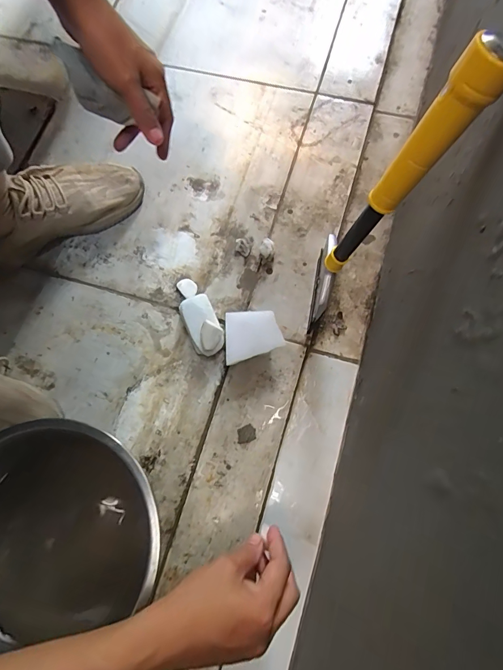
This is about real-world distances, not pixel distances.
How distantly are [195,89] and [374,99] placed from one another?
0.925 ft

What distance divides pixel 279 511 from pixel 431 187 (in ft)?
1.273

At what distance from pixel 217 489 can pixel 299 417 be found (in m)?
0.127

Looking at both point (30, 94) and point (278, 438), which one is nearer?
point (278, 438)

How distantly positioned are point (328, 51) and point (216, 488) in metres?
0.695

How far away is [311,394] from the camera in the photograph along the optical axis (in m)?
0.455

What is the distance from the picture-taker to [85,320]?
485 mm

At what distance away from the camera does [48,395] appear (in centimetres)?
45.8

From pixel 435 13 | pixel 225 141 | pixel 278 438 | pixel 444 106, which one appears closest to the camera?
pixel 444 106

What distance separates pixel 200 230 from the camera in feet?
1.686

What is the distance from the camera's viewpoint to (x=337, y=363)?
0.463 m

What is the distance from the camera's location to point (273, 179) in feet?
1.746

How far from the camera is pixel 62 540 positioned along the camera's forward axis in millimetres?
409

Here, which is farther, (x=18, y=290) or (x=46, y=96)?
(x=46, y=96)

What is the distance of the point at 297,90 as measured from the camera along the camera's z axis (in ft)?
1.882

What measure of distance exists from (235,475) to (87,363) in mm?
236

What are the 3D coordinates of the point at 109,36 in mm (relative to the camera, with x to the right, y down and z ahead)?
(-125, -264, 321)

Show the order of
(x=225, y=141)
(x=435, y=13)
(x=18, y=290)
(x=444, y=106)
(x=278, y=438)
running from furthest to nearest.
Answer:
(x=435, y=13) → (x=225, y=141) → (x=18, y=290) → (x=278, y=438) → (x=444, y=106)

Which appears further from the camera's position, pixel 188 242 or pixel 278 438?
pixel 188 242

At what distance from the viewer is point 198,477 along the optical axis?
16.66 inches

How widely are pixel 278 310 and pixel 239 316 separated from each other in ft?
0.203

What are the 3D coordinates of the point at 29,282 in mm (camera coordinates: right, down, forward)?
(-307, -73, 503)

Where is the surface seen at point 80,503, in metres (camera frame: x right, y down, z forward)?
(-0.203, 0.201, 0.434)
